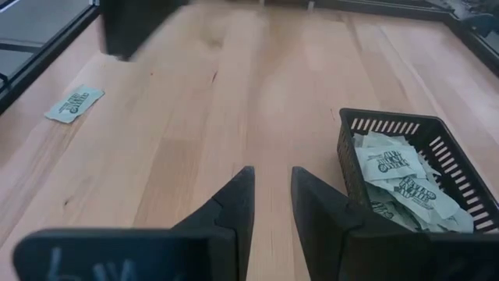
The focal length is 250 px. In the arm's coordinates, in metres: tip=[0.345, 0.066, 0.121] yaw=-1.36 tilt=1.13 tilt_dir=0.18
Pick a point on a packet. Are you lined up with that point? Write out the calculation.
Packet: at (74, 103)
Where the gripper would land if it went straight down: (250, 274)
Gap right in the picture ≈ -0.218 m
Gap up in the picture ≈ 0.180 m
Picture right, in the arm's axes = (cos(yaw), sin(yaw)) = (cos(-1.36), sin(-1.36)) = (0.209, -0.978)
Picture up, in the arm's axes = (-sin(yaw), cos(yaw)) = (0.978, 0.209)
Move = gap right × picture right + gap up × picture up = -0.218 × (0.209, -0.978) + 0.180 × (0.978, 0.209) = (0.130, 0.251) m
New position = tip + move = (0.345, 0.066) + (0.130, 0.251) = (0.475, 0.317) m
Length of the move = √(0.130² + 0.251²) = 0.283 m
Lined up (within 0.02 m)? 0.283 ≥ 0.02, so no
